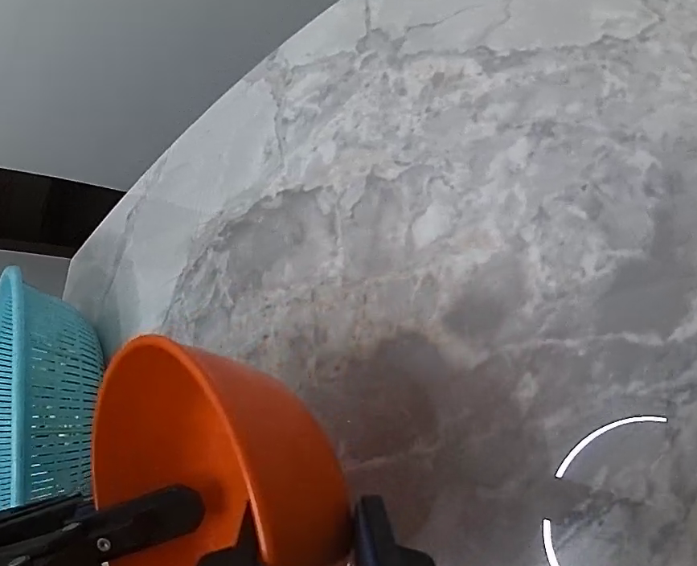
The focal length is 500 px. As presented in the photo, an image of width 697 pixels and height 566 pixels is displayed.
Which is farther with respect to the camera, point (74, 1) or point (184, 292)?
point (74, 1)

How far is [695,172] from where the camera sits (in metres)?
0.107

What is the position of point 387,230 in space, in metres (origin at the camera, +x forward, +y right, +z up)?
(0.177, 0.014, 0.019)

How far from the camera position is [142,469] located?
15.8cm

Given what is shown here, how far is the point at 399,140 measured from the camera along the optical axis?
0.595ft

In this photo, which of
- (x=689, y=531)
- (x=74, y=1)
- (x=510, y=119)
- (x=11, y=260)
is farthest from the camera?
(x=11, y=260)

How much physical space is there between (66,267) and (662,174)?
7.554 feet

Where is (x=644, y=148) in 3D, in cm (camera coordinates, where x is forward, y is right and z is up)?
(11.8, 8.3, 4.2)

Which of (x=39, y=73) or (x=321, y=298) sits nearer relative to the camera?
(x=321, y=298)

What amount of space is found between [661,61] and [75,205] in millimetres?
3457

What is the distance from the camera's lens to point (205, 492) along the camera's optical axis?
163 millimetres

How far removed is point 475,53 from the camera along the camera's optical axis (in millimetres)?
164

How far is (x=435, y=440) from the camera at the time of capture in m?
0.146

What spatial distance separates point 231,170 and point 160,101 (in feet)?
2.304

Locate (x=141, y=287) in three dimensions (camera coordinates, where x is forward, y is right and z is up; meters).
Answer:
(0.319, -0.141, 0.001)

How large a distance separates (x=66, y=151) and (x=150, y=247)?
73.2 centimetres

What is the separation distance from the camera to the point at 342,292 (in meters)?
0.187

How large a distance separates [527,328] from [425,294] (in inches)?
1.50

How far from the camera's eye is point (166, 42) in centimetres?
71.1

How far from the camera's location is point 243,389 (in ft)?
0.363

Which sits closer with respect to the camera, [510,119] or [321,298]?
[510,119]

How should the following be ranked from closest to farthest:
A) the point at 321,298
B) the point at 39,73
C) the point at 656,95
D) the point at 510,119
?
the point at 656,95, the point at 510,119, the point at 321,298, the point at 39,73

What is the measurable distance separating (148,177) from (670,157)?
339 millimetres
